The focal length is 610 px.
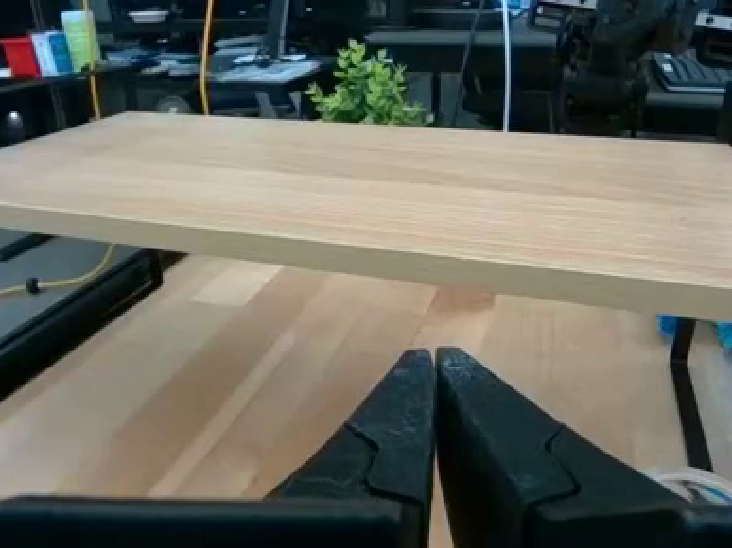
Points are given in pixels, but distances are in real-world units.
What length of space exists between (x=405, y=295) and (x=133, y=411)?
0.23 meters

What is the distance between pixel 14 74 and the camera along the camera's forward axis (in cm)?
226.0

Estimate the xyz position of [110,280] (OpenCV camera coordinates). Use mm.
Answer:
(-210, 5, 498)

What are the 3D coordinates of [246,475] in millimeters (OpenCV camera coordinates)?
(-64, 108, 326)

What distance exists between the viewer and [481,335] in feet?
1.48

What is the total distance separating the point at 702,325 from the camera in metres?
0.46

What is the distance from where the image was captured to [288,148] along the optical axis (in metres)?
0.35

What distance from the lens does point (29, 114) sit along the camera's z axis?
2.79 m

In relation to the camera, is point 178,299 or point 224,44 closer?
point 178,299

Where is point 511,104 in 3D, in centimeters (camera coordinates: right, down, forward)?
(25.3, -29.5, 106.8)

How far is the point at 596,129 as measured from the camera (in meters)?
0.68

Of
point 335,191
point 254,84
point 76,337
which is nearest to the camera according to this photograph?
point 335,191

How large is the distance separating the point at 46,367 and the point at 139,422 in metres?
0.10

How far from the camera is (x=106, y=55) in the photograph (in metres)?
2.49

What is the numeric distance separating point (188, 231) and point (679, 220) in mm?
192

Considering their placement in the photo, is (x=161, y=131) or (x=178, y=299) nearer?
(x=161, y=131)

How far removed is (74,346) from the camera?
1.456 feet

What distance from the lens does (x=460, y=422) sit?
0.08 meters

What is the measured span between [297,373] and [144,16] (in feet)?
11.95

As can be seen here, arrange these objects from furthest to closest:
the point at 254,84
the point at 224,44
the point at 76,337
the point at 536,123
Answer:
1. the point at 224,44
2. the point at 254,84
3. the point at 536,123
4. the point at 76,337

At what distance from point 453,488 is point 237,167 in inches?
9.94

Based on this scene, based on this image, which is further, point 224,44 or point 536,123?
point 224,44

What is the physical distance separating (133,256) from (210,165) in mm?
246
